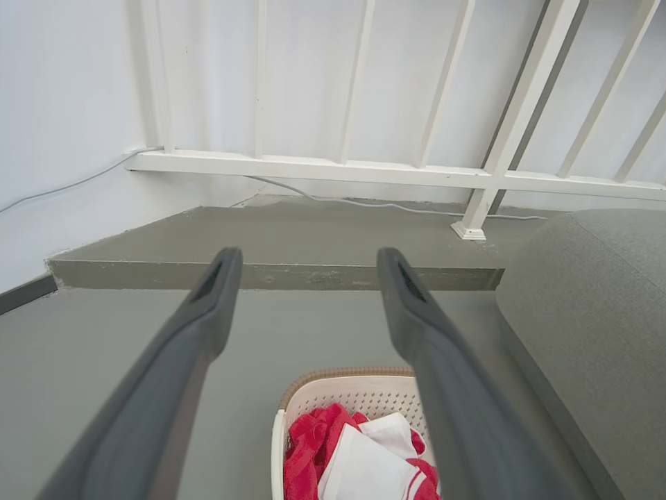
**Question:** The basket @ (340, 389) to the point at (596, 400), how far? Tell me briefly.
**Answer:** 347 mm

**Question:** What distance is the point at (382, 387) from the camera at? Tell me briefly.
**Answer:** Looks like 497 mm.

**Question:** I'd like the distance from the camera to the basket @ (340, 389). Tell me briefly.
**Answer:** 481 mm or so.

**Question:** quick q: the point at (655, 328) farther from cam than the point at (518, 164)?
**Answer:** Nope.

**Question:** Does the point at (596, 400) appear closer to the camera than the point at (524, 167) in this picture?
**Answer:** Yep.

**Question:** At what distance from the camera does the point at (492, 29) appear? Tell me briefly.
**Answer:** Estimated at 870 mm.

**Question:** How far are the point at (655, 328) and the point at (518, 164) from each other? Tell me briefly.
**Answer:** 767 mm

